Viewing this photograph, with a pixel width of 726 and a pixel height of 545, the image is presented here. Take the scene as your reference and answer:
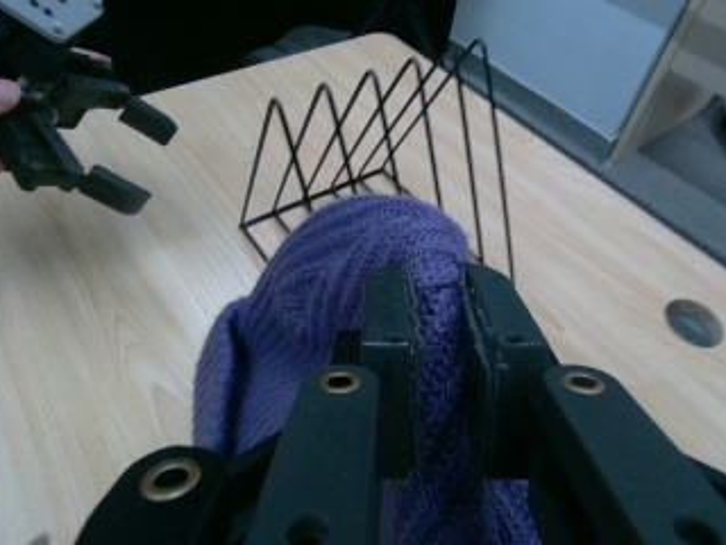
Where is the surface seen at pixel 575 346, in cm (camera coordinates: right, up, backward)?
(16.9, -5.9, -38.2)

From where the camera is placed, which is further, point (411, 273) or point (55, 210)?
point (55, 210)

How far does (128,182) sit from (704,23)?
1367 millimetres

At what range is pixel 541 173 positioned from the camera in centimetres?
51.4

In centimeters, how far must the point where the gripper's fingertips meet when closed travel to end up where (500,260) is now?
34.2

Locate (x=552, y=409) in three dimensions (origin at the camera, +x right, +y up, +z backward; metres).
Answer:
(0.026, -0.019, -0.065)

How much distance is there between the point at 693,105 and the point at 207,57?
5.307ft

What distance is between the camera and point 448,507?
91mm

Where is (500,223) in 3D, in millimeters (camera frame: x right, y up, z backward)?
(132, 47, -464)

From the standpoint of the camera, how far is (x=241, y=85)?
594mm

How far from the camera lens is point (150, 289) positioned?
15.78 inches

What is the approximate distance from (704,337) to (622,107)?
47.32 inches

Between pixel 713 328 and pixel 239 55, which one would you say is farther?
pixel 239 55

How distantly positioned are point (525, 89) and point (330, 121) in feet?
4.185

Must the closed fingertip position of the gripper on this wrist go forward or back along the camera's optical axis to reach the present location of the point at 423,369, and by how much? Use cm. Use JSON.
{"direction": "back", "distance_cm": 2.0}

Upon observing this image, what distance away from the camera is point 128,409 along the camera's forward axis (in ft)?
1.102

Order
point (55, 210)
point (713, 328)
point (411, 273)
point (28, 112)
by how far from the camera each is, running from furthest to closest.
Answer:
point (55, 210)
point (713, 328)
point (28, 112)
point (411, 273)

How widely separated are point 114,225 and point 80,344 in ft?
0.392

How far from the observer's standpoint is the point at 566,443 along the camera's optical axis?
60 mm

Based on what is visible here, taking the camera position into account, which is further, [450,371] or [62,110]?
[62,110]

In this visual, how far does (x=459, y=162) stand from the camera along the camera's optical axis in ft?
1.703

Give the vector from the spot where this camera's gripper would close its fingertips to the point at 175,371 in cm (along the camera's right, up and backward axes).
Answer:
(-14.8, -6.2, -24.5)

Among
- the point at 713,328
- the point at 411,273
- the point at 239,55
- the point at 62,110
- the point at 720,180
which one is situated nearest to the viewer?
the point at 411,273

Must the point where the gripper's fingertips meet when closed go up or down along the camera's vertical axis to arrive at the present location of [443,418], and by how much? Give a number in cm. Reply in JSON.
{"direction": "down", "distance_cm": 1.9}

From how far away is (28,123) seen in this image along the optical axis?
0.316 metres

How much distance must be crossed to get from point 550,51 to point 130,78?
128.3 cm

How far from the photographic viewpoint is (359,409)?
6.4 centimetres
